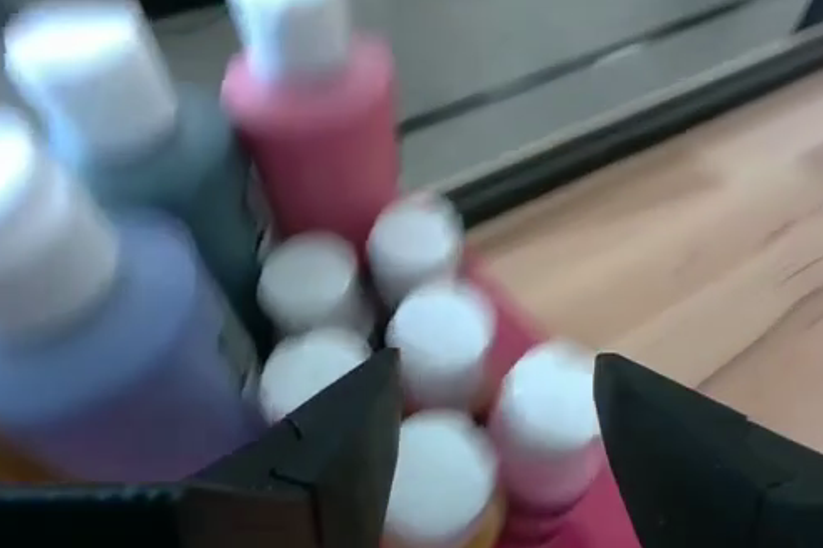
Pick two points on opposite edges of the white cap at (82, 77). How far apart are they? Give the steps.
Actual size ≈ 2.9 cm
Opposite edges: (29, 102), (155, 45)
Size in the image = √((155 - 29)² + (102 - 45)²) = 138 px
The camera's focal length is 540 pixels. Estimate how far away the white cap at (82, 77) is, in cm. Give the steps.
Distance = focal length · actual size / size in the image = 540 · 2.9 / 138 = 11.3 cm
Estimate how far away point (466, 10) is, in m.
2.199
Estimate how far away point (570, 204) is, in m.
0.316
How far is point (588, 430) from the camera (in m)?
0.127
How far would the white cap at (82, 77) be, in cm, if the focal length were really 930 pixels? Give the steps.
Distance = focal length · actual size / size in the image = 930 · 2.9 / 138 = 19.5 cm
